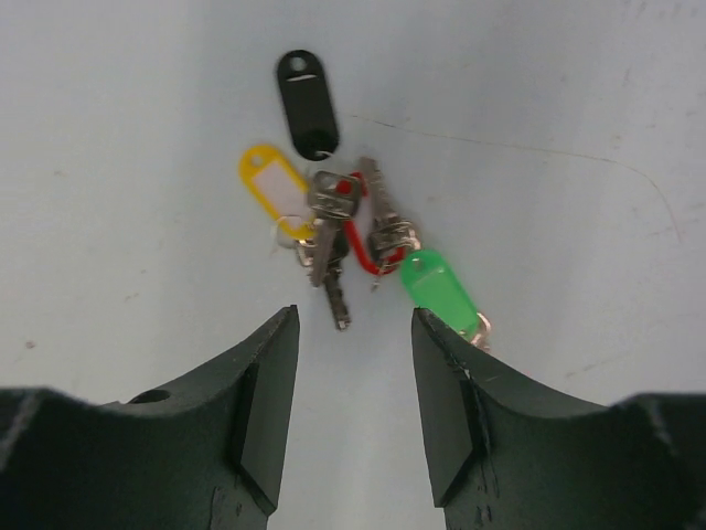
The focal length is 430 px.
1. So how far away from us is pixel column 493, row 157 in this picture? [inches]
Around 7.7 in.
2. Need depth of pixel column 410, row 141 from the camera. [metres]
Around 0.195 m.
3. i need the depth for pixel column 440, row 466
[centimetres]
Around 9.8 cm.
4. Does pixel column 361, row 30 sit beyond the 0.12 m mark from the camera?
Yes.
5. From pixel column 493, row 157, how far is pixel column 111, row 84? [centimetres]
Around 17.7 cm.
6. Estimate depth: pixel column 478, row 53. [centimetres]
Around 18.9 cm.
